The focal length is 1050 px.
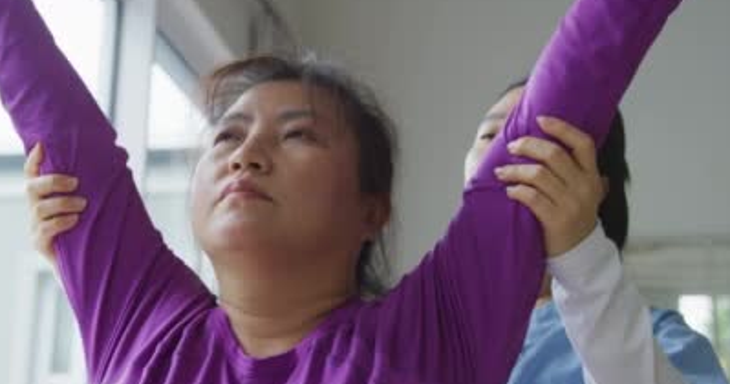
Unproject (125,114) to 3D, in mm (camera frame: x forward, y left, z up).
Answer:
(2018, 462, 150)

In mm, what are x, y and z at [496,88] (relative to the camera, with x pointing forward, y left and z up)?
(3011, -370, 291)

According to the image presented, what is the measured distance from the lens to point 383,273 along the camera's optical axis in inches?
40.4

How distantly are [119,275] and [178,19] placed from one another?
1531mm

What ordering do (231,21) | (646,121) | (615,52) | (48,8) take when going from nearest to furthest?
(615,52) → (48,8) → (231,21) → (646,121)

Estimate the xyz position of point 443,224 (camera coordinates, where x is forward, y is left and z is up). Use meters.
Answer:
(2.92, -0.22, -0.09)

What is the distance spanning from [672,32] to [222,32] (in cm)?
133

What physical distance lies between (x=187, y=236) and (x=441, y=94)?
100 cm

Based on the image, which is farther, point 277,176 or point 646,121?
point 646,121

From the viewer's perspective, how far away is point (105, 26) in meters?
2.08

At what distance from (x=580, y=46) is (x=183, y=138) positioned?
68.6 inches

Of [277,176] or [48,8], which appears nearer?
[277,176]

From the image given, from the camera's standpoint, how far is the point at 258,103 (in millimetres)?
869

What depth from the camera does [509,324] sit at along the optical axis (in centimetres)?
72

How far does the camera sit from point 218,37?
7.76 ft

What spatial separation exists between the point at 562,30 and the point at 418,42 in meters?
2.41

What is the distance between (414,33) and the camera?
10.3ft

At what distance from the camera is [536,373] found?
1.15 meters

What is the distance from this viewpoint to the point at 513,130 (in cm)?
74

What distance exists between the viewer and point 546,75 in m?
0.73

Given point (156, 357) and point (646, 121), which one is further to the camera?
point (646, 121)

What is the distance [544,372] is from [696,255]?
179 cm

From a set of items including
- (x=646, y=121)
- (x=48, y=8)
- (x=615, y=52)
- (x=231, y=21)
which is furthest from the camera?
(x=646, y=121)
